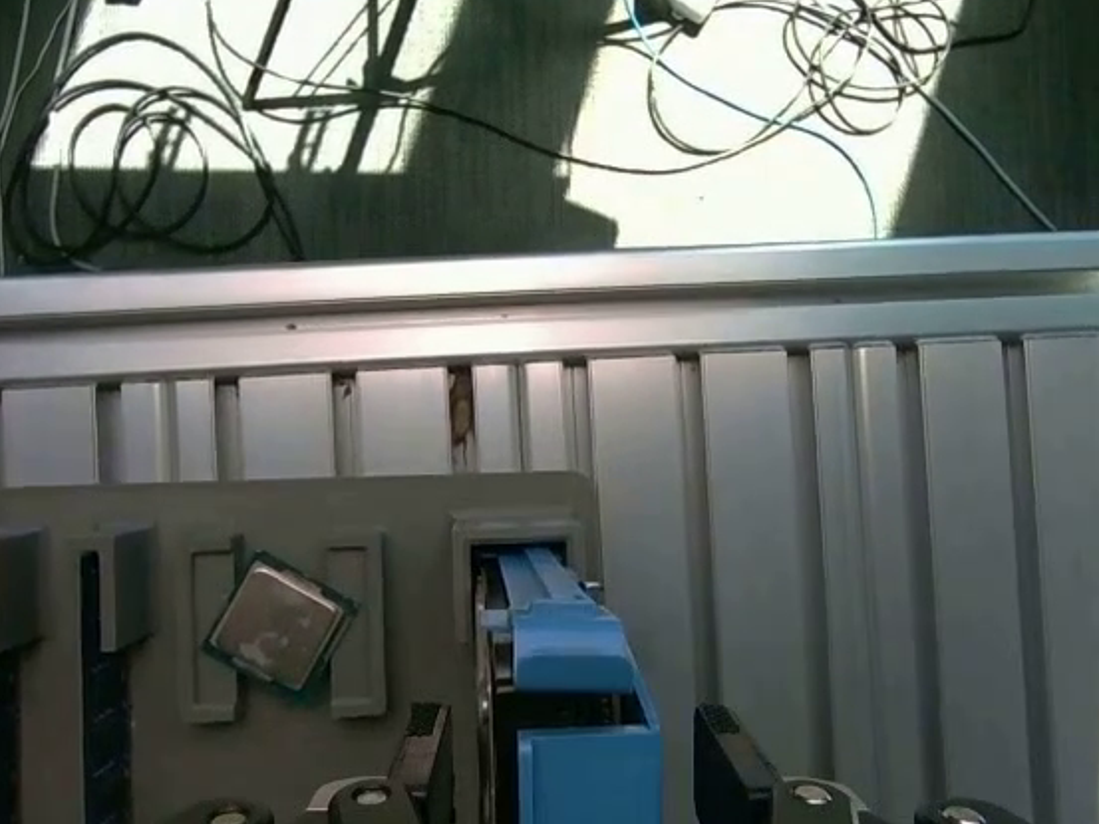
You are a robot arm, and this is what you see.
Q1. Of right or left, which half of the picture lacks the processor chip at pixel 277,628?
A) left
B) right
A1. B

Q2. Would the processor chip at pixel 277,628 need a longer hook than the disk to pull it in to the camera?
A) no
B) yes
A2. B

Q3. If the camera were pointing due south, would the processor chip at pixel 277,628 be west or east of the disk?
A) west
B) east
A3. B

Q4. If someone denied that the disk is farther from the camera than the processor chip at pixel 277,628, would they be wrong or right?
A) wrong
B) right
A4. B

